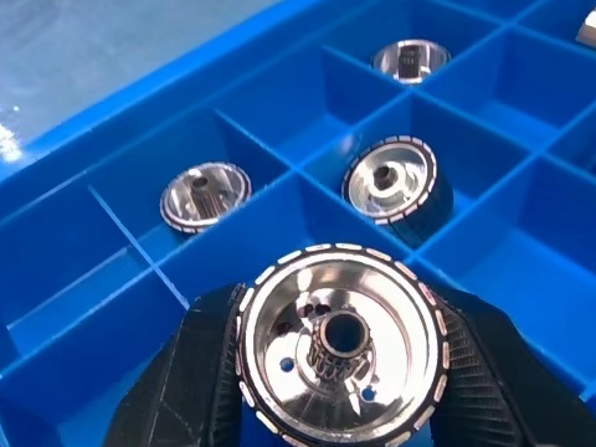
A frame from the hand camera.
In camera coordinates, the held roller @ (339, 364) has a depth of 8.0 centimetres.
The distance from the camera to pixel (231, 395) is 7.5 centimetres.
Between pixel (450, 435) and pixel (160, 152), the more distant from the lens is pixel (160, 152).
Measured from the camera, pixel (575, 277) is 16.8 centimetres away.
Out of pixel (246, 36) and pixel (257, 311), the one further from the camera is pixel (246, 36).
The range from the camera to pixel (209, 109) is 18.0 centimetres.
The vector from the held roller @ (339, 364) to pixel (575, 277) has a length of 12.3 centimetres.
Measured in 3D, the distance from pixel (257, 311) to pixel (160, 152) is 10.6 centimetres.
